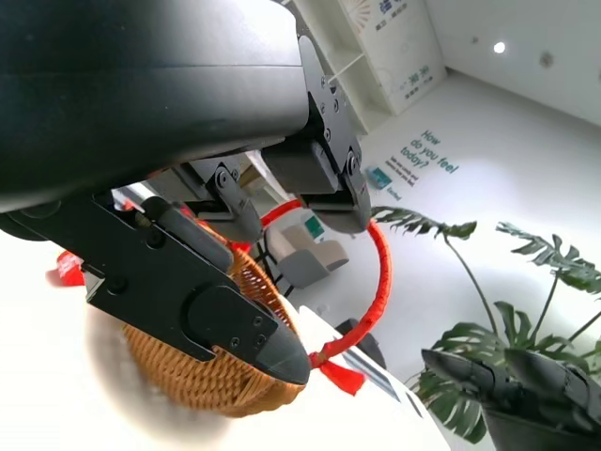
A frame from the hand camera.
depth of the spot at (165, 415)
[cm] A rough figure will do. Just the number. 28
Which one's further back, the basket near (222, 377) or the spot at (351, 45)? spot at (351, 45)
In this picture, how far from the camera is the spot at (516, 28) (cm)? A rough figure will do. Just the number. 286
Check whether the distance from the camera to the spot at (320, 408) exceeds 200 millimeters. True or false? True.
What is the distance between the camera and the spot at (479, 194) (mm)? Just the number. 3079
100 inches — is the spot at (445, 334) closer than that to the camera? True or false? True.
